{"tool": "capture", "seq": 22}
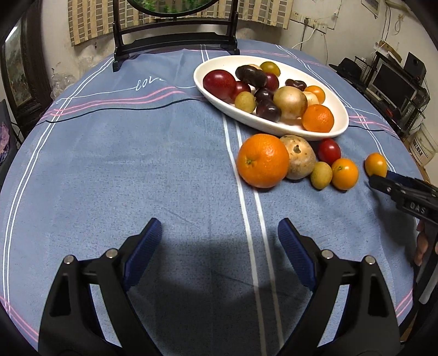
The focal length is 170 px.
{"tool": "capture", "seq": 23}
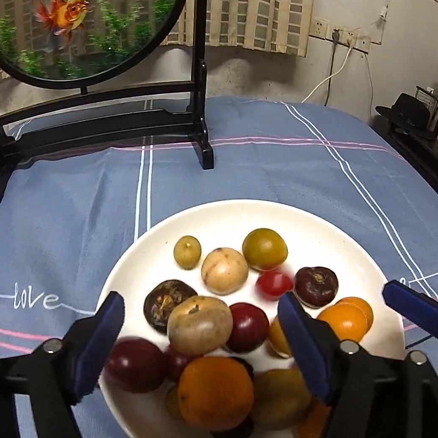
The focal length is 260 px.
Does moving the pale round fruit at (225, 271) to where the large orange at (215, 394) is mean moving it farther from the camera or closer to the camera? closer
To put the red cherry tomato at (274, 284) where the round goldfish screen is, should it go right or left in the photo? left
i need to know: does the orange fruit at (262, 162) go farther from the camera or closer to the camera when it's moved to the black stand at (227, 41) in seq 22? farther
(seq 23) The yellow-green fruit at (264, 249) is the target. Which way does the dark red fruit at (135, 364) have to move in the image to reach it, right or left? right
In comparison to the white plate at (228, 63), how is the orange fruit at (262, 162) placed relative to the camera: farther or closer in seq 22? closer
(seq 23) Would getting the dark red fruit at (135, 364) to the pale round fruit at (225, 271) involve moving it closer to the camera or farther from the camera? farther
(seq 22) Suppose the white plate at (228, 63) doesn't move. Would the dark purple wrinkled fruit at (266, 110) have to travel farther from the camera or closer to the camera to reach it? farther
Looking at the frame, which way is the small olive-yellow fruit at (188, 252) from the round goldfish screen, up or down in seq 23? down
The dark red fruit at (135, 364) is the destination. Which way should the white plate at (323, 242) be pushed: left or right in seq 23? left
